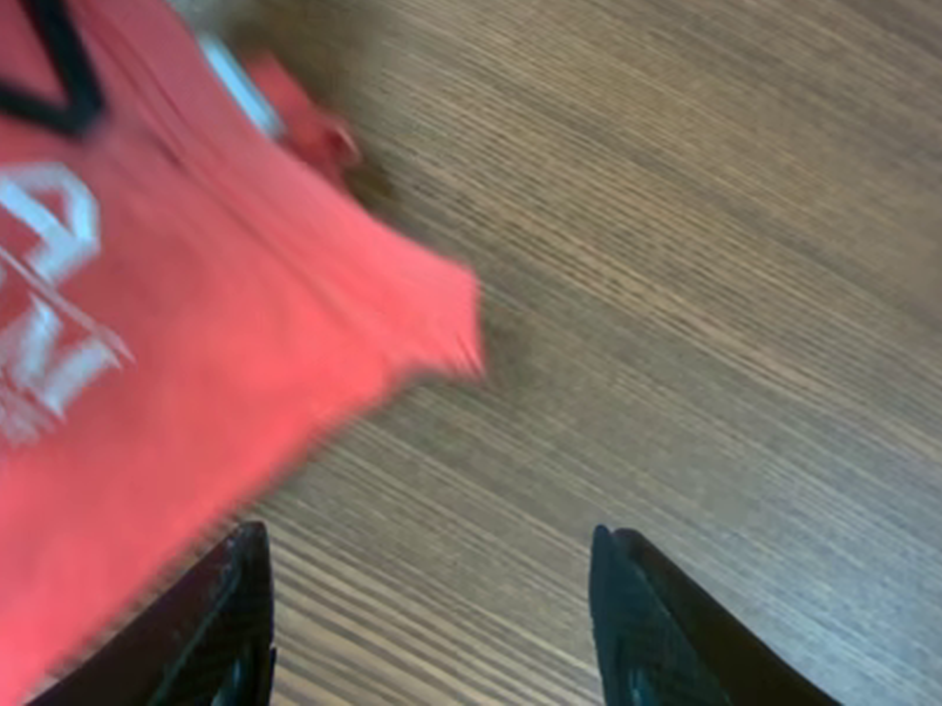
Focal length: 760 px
### Relative to where the hand is now, is the red cloth at (48,329) left or right?
Left

### What's the remaining forward stroke to the red cloth at (48,329)?
About 15.0 cm

